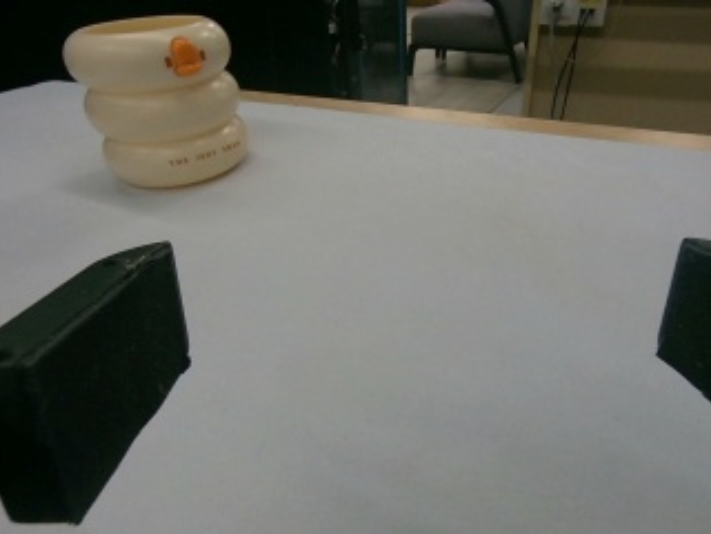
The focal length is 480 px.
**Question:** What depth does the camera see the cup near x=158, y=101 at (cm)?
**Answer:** Looks like 31.4 cm.

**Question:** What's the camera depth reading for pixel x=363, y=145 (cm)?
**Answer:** Close to 39.4 cm.

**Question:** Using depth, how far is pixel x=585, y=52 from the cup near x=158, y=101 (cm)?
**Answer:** Roughly 135.1 cm in a straight line.

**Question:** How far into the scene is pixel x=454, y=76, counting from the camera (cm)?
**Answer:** Approximately 338.0 cm.

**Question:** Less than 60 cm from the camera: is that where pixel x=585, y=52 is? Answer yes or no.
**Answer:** No

